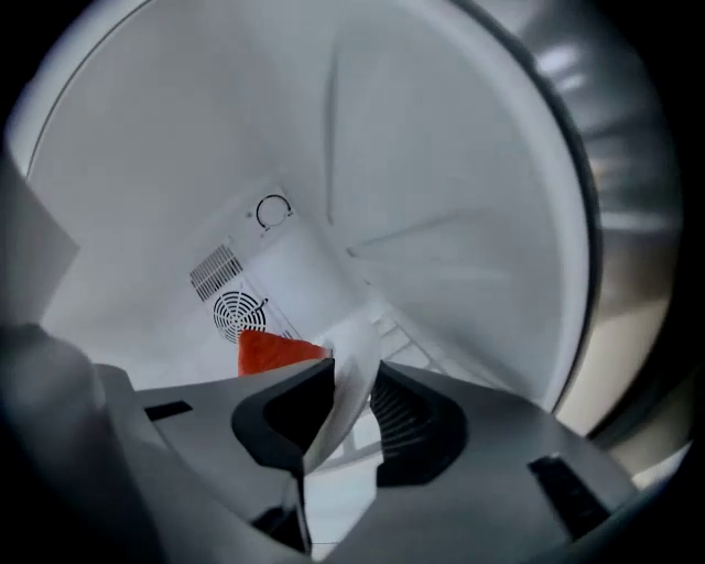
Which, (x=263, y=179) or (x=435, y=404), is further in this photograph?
(x=263, y=179)

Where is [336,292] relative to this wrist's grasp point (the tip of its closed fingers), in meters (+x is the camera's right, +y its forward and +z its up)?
(-0.014, 0.112, 0.038)

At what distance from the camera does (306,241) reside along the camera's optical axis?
201mm

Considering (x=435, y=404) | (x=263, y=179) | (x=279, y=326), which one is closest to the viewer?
(x=435, y=404)

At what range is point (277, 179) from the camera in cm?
17.6

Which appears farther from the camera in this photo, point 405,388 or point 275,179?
point 275,179

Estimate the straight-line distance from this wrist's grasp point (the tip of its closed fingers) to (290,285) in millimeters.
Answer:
133

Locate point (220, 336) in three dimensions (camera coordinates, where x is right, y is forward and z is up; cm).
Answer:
(-19.5, 20.3, -8.2)

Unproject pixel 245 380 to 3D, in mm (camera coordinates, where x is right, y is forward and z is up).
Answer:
(-50, 63, -46)

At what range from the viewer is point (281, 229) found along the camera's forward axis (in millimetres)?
193

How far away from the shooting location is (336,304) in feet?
0.72

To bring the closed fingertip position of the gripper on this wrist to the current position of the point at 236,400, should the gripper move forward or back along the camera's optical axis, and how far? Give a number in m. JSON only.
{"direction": "back", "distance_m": 0.058}

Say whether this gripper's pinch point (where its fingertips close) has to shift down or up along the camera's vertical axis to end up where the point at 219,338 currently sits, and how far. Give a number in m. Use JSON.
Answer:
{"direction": "down", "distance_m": 0.033}

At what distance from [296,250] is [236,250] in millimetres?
82

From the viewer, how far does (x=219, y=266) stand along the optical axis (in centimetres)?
18.9

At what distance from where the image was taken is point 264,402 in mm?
51

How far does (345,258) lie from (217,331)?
0.21 m

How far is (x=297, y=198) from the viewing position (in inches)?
7.28

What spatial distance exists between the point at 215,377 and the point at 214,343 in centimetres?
7.3

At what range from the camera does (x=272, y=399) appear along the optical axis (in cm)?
5.4

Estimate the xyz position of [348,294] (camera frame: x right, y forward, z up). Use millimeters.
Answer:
(-5, 221, -18)

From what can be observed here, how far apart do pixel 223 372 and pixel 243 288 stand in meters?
0.16

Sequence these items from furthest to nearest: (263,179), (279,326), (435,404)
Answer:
(279,326), (263,179), (435,404)

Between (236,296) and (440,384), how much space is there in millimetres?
235

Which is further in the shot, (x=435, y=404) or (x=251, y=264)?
(x=251, y=264)

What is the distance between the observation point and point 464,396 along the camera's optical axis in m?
0.05
